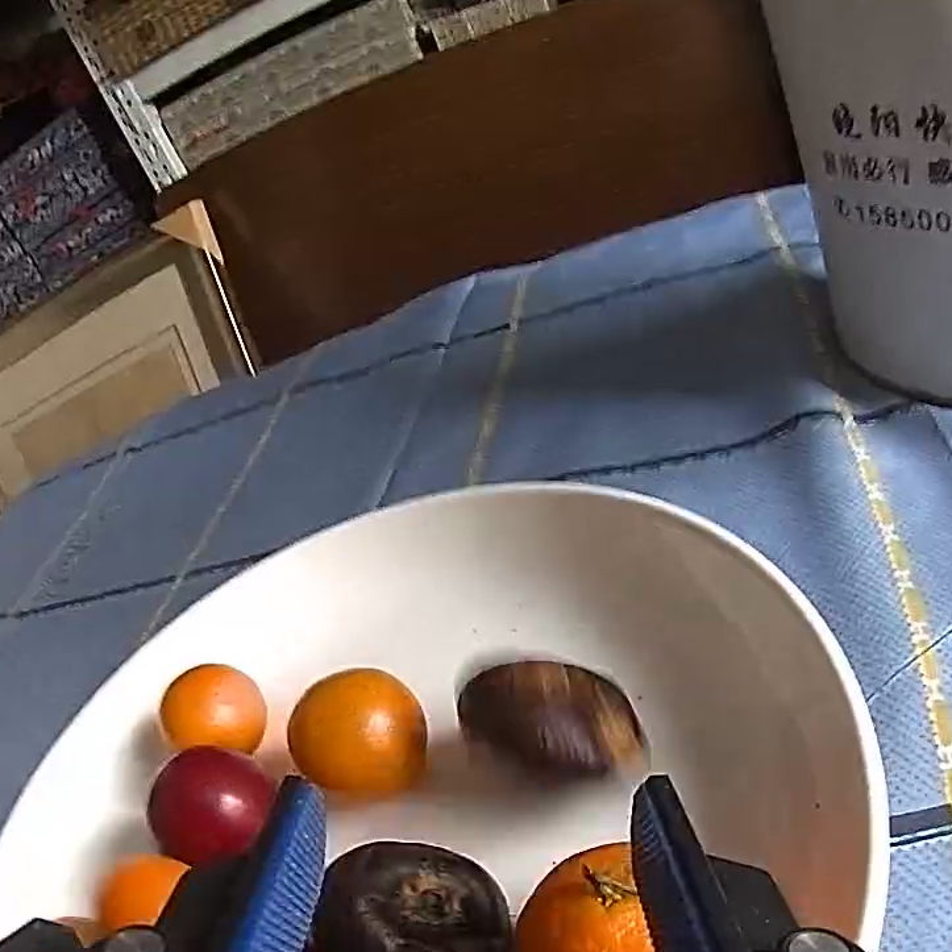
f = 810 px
(1) Going by the picture, should the white plate at (x=752, y=616) be shifted left or right to make it less off-centre?
[A] right
[B] left
Solution: B
(2) In standard image coordinates, where y grows downward, which of the dark round fruit at (x=416, y=926) or the brown oval fruit at (x=548, y=715) has the smaller y value?
[A] the brown oval fruit
[B] the dark round fruit
Solution: A
